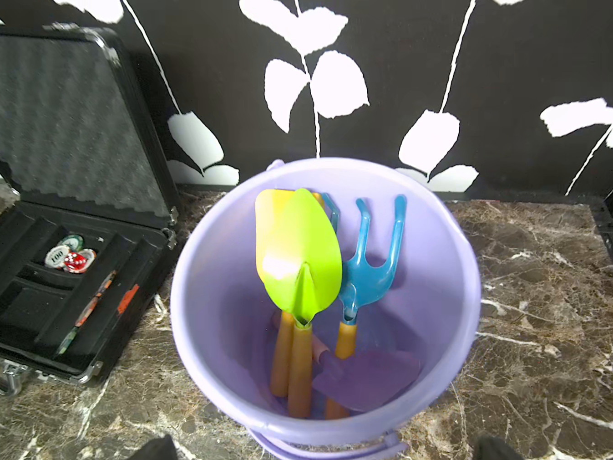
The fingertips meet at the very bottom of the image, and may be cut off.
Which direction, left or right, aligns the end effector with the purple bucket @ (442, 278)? right
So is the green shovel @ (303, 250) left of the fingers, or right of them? left
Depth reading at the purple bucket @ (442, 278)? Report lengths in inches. 9.4 inches
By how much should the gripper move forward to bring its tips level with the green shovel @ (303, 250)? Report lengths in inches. 7.2 inches
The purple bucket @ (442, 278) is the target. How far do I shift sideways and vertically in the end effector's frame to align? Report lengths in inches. 3.7 inches to the right, then 0.8 inches down
